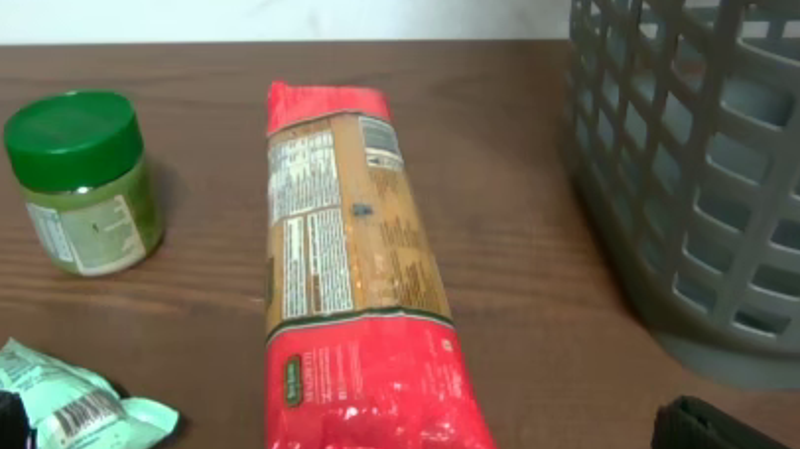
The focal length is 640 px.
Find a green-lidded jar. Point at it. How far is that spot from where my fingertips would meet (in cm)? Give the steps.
Where the fingertips would meet: pixel (333, 430), depth ≈ 9.5 cm
Green-lidded jar: pixel (69, 136), depth ≈ 31.6 cm
Forward = object depth − fingertip depth = 31.6 − 9.5 = 22.1 cm
Right of the fingertips ≈ -13.3 cm
Down from the fingertips ≈ -6.7 cm
Distance = √(forward² + right² + down²) = √(22.1² + (-13.3)² + (-6.7)²) = 26.6 cm
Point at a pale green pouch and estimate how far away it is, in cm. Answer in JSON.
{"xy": [95, 428], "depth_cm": 24.0}
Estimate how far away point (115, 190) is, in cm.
32.9
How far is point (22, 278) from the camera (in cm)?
35.6
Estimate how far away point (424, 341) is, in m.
0.273
